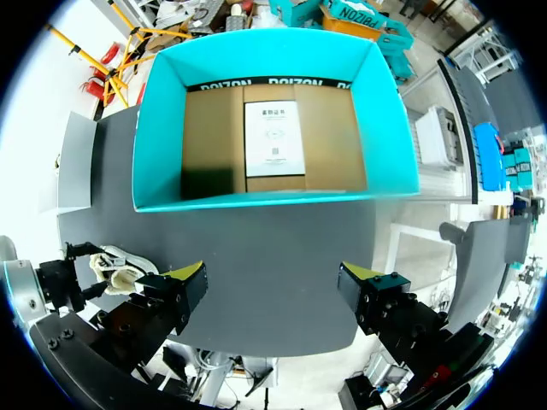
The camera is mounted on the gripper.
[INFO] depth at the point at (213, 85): 0.325 metres
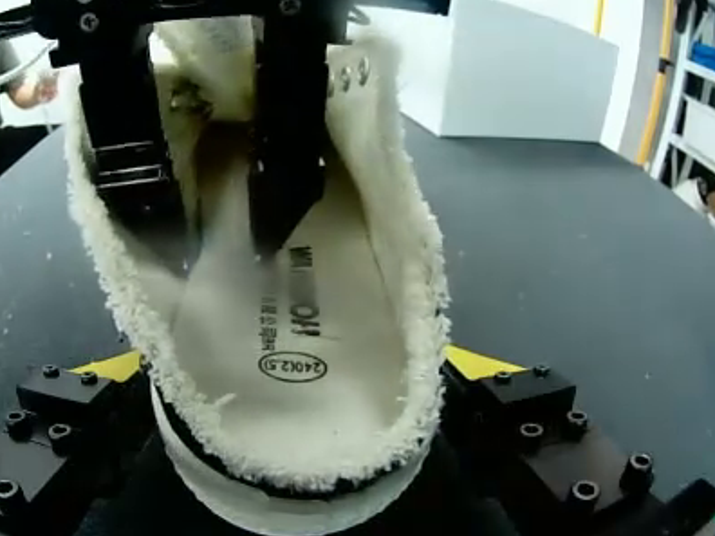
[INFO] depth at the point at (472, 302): 0.166 metres
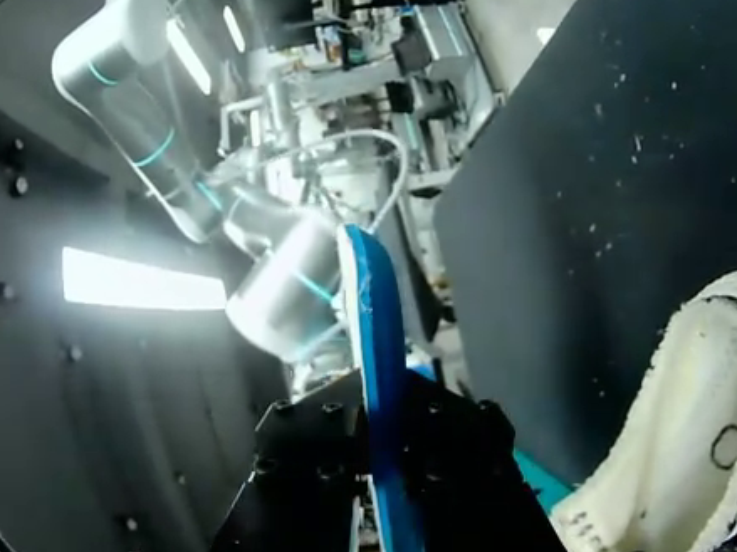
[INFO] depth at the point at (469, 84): 1.698 metres
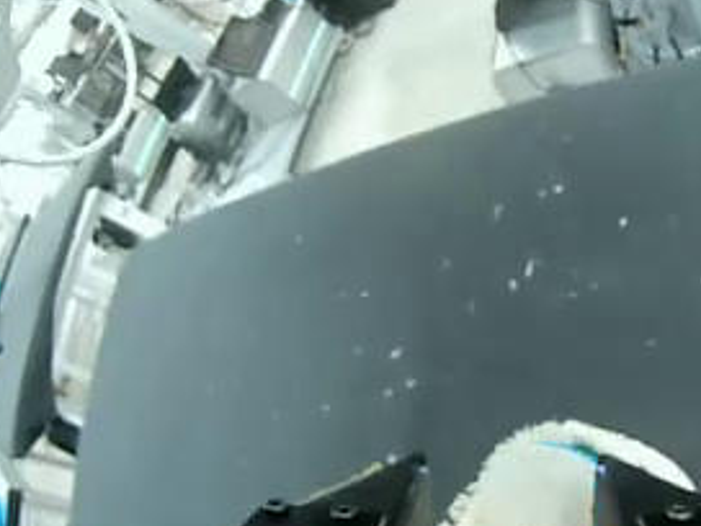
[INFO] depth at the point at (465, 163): 0.280 metres
